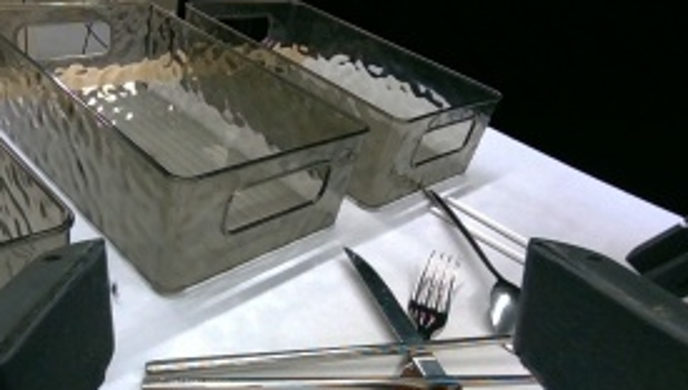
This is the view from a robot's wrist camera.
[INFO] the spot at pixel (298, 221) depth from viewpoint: 345mm
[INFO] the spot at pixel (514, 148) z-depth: 603mm
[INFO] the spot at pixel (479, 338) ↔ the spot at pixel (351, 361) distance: 77mm
